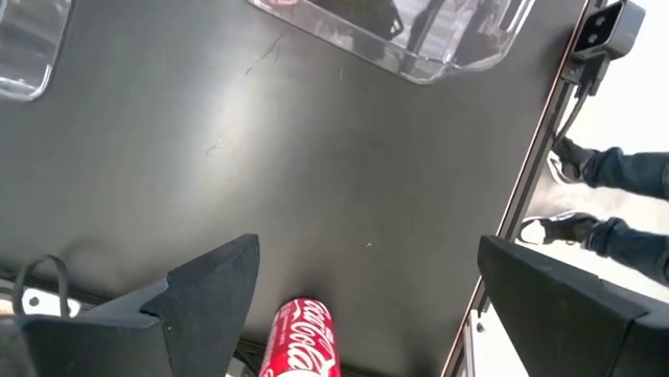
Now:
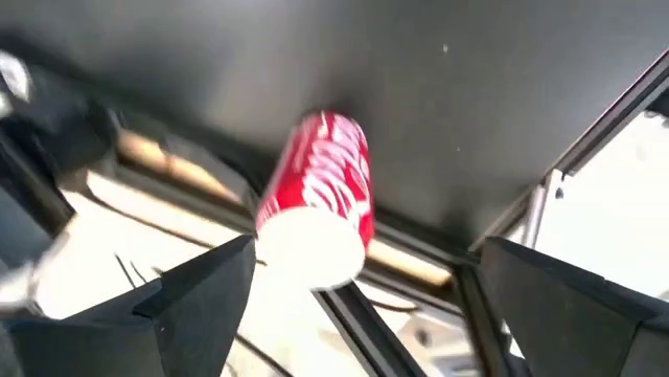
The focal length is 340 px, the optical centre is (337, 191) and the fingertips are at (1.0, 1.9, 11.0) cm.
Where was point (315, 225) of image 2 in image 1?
out of view
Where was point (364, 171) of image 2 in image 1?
[329, 337]
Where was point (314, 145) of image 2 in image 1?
[291, 325]
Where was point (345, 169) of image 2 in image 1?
[315, 339]
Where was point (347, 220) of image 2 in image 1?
[320, 374]
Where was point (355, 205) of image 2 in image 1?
[325, 363]
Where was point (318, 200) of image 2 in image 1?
[299, 364]
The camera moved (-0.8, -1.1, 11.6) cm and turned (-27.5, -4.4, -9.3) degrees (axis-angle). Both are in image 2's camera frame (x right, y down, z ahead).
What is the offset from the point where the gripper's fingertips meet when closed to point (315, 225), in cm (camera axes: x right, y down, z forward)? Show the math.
In image 1: out of view, so can't triangulate
Depth ≈ 17.0 cm
Right of the camera = (x − centre x) × depth / focal length = (315 − 337) × 17.0 / 340 = -1.1 cm
Down from the camera = (y − centre y) × depth / focal length = (225 − 191) × 17.0 / 340 = 1.7 cm
From the fingertips = (right, down, depth) − fingertips = (-1.1, 1.7, 17.0) − (1.0, 1.9, 11.0) = (-2.1, -0.2, 6.0) cm
Between the fingers? no
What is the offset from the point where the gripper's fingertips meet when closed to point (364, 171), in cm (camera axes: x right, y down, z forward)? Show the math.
In image 1: (329, 337)
Lens distortion: small
With the camera's turn undone = (329, 337) rotated by (27.5, 4.4, 9.3) degrees = (346, 165)
Shift in x = 346 − 364 = -18 px
Pixels from centre = 346 − 337 = 9 px
Depth = (focal length × move right − pixels from centre × move ahead) / shift = (340 × (-0.8) − 9 × 11.6) / (-18) = (-272 − 104.4) / (-18) = -376.4 / (-18) = 20.9 cm
Right of the camera = (x − centre x) × depth / focal length = (364 − 337) × 20.9 / 340 = 1.7 cm
Down from the camera = (y − centre y) × depth / focal length = (171 − 191) × 20.9 / 340 = -1.2 cm
From the fingertips = (right, down, depth) − fingertips = (1.7, -1.2, 20.9) − (1.0, 1.9, 11.0) = (0.7, -3.1, 9.9) cm
Between the fingers? no
